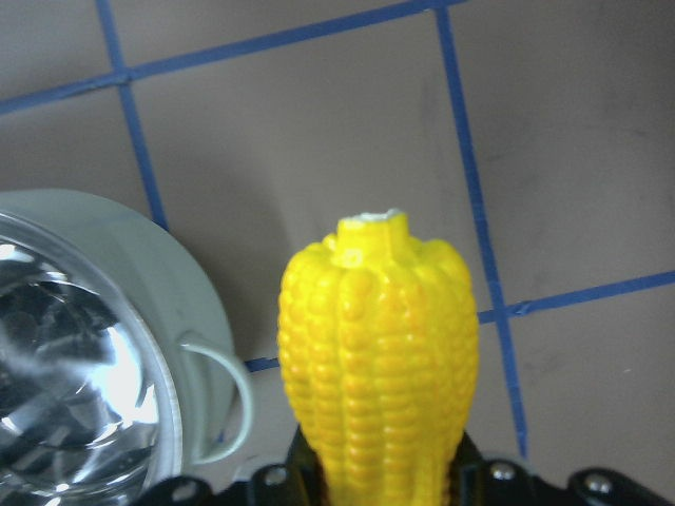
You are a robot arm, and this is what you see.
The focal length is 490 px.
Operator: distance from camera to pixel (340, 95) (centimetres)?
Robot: around 36.2 centimeters
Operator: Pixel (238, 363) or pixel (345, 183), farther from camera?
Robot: pixel (345, 183)
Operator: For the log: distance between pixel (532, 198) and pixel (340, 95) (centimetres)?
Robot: around 16.4 centimeters
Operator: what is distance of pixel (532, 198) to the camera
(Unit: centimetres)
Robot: around 37.2 centimeters
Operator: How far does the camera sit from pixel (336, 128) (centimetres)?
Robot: around 36.6 centimeters
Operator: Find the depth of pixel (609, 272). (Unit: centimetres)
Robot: around 37.9 centimeters
